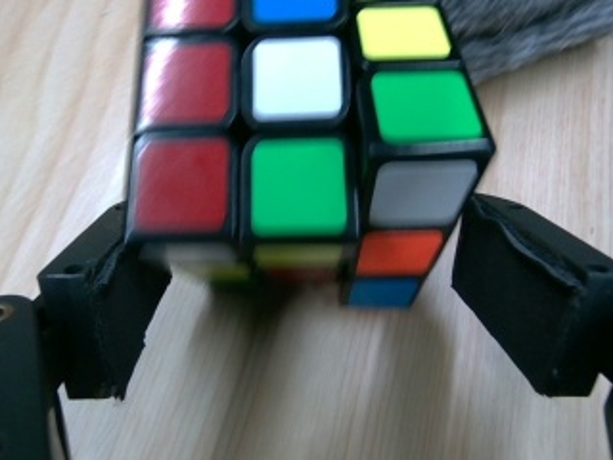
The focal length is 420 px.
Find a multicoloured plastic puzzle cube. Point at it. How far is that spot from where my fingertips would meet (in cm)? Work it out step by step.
Where the fingertips would meet: pixel (321, 253), depth: about 11.2 cm
Multicoloured plastic puzzle cube: pixel (315, 148), depth: about 7.2 cm
Ahead = object depth - fingertip depth = 7.2 - 11.2 = -4.0 cm
Right of the fingertips: about -0.5 cm
Down from the fingertips: about -2.1 cm
Total distance = sqrt(ahead^2 + right^2 + down^2) = sqrt((-4.0)^2 + (-0.5)^2 + (-2.1)^2) = 4.5 cm
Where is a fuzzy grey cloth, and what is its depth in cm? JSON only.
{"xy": [510, 31], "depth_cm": 13.3}
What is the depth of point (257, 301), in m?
0.114
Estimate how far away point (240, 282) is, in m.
0.107
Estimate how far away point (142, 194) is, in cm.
7.1
